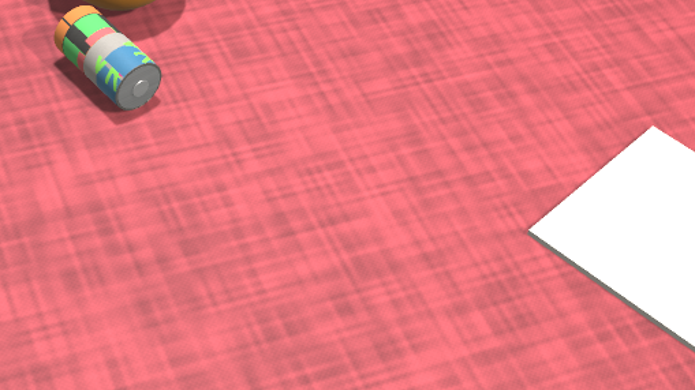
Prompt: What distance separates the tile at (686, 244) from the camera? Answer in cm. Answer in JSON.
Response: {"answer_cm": 58.0}

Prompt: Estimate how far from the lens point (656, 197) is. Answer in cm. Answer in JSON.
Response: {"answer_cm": 59.8}

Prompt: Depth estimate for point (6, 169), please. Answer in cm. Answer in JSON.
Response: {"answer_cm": 56.4}

